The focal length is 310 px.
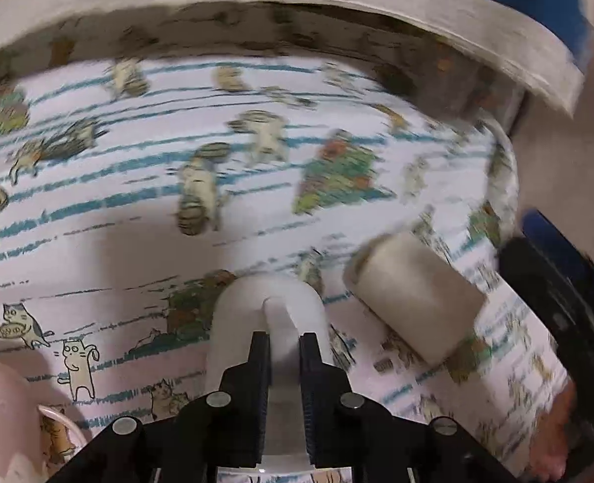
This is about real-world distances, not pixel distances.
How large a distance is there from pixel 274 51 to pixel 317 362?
10.09 inches

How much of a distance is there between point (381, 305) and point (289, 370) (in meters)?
0.161

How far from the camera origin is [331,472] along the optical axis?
6.60 inches

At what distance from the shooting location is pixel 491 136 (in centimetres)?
32.2

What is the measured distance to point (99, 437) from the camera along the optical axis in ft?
0.179

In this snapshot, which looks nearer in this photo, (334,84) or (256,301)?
(256,301)

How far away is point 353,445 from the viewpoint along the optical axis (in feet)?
0.209

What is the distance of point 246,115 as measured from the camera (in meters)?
0.168

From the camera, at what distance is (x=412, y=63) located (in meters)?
0.348

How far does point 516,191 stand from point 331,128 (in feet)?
1.062

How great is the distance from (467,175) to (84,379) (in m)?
0.449

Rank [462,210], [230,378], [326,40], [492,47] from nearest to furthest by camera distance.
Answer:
1. [230,378]
2. [492,47]
3. [326,40]
4. [462,210]

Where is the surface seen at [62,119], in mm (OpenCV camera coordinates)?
(-145, -81, 140)

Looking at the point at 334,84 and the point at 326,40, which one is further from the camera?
the point at 326,40

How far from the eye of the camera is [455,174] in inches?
12.39

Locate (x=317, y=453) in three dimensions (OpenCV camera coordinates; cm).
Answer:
(0.6, 5.1, 6.1)

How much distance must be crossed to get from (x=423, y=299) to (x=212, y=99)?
0.212 meters

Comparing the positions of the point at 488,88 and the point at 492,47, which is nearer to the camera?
the point at 492,47

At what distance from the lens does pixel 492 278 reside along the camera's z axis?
352 millimetres

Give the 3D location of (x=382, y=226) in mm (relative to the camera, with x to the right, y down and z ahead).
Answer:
(83, -15, 288)

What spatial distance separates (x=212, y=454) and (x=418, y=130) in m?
0.263

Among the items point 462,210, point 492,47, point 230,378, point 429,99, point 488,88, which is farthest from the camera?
point 462,210

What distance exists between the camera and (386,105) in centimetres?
24.3
